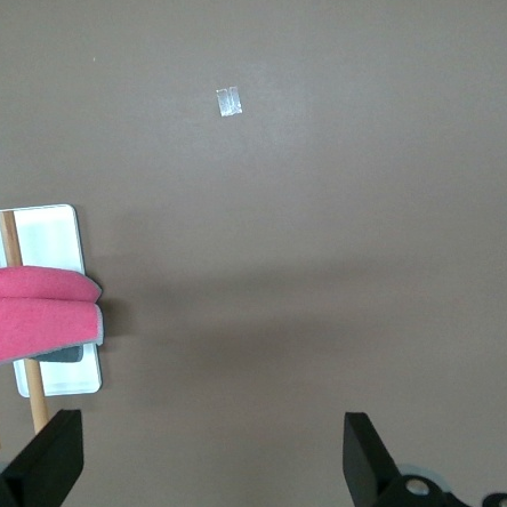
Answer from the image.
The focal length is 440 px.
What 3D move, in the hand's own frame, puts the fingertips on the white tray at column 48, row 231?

left 0.225 m, up 0.056 m, forward 0.373 m

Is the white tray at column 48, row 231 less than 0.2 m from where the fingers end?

nope

